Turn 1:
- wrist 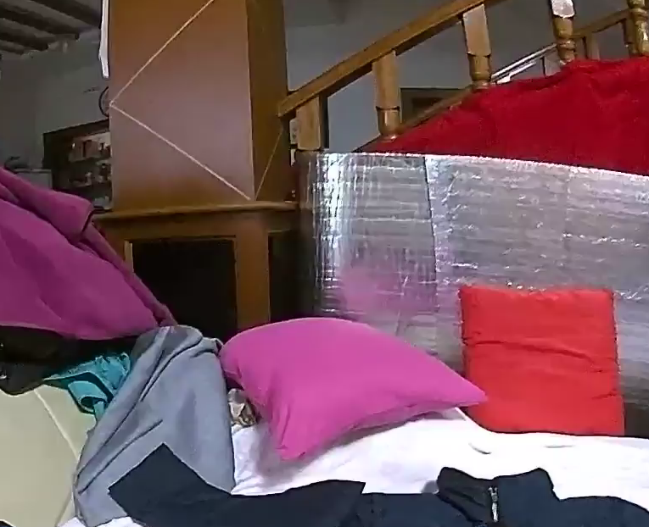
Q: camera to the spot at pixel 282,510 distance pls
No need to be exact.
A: Close to 60 centimeters.
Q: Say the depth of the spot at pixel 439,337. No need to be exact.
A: Roughly 130 centimeters from the viewpoint.
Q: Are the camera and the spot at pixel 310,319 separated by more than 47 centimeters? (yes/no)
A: yes
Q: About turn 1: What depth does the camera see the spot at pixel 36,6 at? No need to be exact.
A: It's about 347 centimeters away.
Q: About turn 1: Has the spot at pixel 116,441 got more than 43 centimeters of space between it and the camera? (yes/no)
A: yes
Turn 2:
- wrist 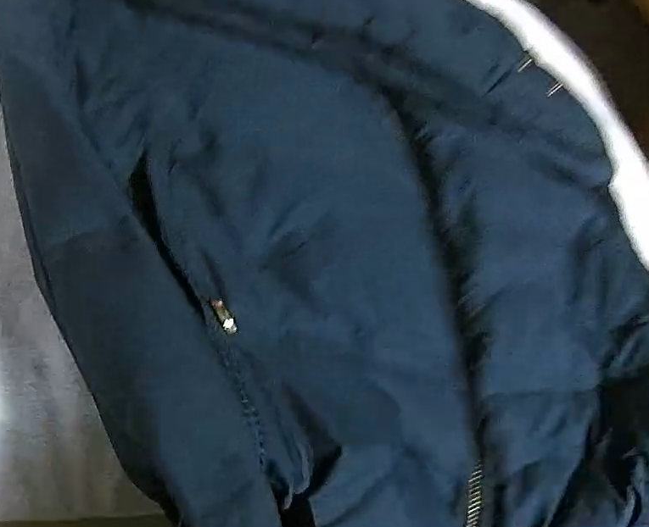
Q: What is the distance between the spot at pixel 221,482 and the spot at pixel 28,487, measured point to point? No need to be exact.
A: They're about 9 centimeters apart.
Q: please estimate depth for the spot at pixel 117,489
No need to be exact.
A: Somewhere near 16 centimeters.
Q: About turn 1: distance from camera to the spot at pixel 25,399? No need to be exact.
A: It's about 67 centimeters away.
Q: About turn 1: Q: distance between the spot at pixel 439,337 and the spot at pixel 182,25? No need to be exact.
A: Just about 100 centimeters.
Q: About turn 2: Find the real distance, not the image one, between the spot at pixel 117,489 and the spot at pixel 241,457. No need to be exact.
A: roughly 8 centimeters
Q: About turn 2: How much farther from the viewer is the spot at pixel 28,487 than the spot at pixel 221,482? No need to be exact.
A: by 4 centimeters
